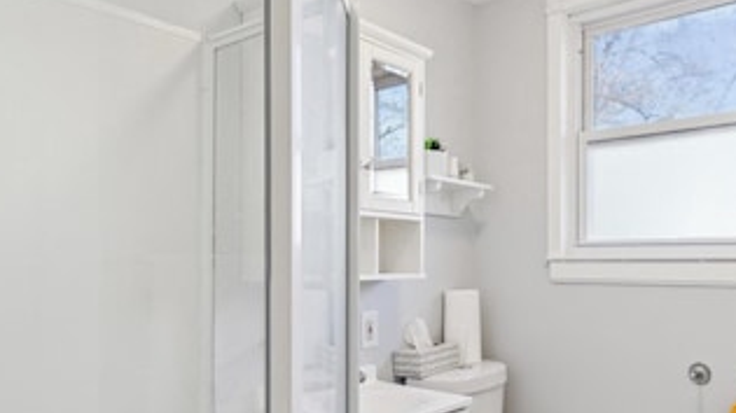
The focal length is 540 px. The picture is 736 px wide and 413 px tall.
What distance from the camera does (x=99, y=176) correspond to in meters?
0.56

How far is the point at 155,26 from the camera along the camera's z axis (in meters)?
0.61

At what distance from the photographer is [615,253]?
191cm

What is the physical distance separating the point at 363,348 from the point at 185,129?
4.40ft

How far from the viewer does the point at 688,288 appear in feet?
5.67

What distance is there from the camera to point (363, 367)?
1.76 metres

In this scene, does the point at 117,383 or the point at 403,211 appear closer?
the point at 117,383

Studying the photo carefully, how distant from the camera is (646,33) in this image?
202 centimetres

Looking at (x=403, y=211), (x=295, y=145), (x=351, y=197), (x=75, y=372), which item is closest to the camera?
(x=75, y=372)

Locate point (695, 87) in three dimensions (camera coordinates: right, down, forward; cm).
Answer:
(119, -42, 188)

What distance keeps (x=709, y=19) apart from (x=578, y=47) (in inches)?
18.2

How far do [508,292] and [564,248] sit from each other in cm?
30

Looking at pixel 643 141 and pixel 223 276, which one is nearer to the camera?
pixel 223 276

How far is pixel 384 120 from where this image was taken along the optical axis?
67.4 inches

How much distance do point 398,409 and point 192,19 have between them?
3.90ft

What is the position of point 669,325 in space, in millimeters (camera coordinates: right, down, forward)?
(1061, 420, 1747)

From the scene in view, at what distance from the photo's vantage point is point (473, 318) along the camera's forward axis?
2.08 m

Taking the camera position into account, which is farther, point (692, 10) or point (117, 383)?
point (692, 10)

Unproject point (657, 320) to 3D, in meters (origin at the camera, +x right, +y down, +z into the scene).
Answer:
(1.04, 0.41, 1.78)

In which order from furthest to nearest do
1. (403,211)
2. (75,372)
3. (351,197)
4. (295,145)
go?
(403,211) → (351,197) → (295,145) → (75,372)

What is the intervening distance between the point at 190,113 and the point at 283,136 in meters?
0.10

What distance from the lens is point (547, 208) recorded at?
208 cm

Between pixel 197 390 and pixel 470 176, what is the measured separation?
70.8 inches
